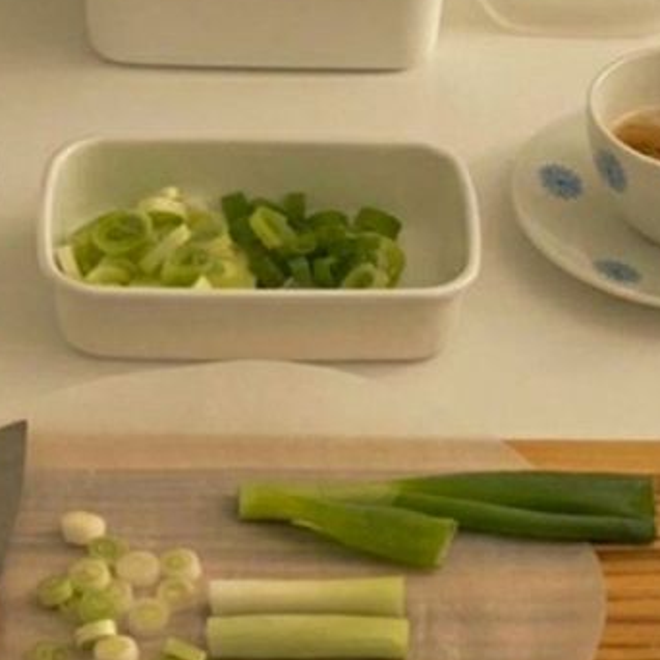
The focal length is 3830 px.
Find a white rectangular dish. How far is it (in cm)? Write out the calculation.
Position in the image: (269, 309)
Opposite edges: (37, 244), (477, 255)
Apparent size = √((477 − 37)² + (255 − 244)²) = 440 px
Actual size ≈ 18.7 cm
Distance = focal length × actual size / apparent size = 3830 × 18.7 / 440 = 162.8 cm
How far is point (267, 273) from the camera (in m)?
1.610
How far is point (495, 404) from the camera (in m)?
1.569
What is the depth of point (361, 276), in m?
1.587
